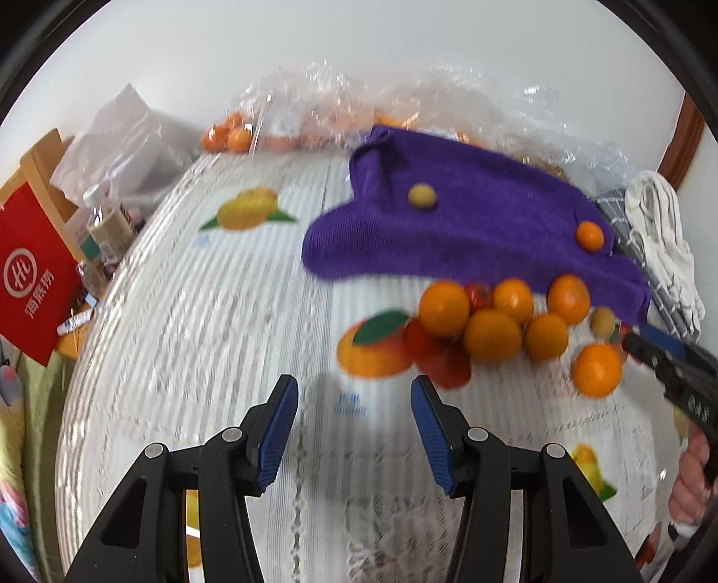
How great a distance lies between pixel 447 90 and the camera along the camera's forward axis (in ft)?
0.92

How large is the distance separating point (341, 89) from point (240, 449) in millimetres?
371

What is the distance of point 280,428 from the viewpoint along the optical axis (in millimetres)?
89

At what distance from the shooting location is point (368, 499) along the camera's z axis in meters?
0.11

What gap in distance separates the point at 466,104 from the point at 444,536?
46.1 centimetres

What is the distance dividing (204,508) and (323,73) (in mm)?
397

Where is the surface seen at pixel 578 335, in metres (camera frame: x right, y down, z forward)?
(0.190, 0.021, 0.179)

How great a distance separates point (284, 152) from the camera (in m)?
0.29

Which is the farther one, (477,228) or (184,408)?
(477,228)

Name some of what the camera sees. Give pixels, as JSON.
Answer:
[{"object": "red box", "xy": [34, 287]}]

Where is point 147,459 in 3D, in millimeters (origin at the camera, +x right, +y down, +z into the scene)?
(-62, 44, 56)

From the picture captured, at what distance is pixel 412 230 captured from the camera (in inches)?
6.58

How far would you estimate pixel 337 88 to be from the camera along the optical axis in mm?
261

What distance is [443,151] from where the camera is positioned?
289mm

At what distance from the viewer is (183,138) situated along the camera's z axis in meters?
0.37

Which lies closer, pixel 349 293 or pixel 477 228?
pixel 349 293

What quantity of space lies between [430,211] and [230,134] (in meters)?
0.27

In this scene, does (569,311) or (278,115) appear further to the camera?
(278,115)
